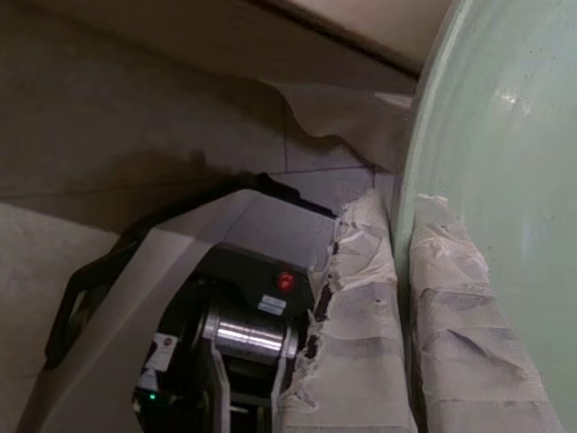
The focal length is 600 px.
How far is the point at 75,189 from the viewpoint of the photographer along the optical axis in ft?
3.46

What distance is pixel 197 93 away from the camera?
3.511ft

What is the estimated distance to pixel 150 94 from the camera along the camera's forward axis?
1.05 m

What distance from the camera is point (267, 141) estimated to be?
3.696 feet

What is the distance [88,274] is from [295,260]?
0.981 feet

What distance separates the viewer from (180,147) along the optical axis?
1.08 m

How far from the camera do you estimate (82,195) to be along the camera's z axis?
3.477 feet

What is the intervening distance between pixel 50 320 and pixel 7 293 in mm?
84

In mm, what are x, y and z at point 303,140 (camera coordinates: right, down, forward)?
(32, -141, 1140)

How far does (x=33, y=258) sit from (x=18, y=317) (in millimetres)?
110

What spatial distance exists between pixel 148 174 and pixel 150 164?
0.02 metres

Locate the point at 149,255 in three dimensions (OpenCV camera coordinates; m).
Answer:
(-0.192, 0.055, 0.861)

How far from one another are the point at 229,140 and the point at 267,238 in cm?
27.1

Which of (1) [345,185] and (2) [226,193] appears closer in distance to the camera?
(2) [226,193]

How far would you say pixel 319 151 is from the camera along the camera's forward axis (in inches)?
45.53

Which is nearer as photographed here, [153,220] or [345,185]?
[153,220]

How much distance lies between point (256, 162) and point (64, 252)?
0.37 metres

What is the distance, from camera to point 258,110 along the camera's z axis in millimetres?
1106

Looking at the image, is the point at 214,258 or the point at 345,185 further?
the point at 345,185

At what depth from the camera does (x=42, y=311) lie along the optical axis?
3.563 feet

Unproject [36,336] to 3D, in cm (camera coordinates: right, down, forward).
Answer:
(-44.1, 21.4, 109.3)
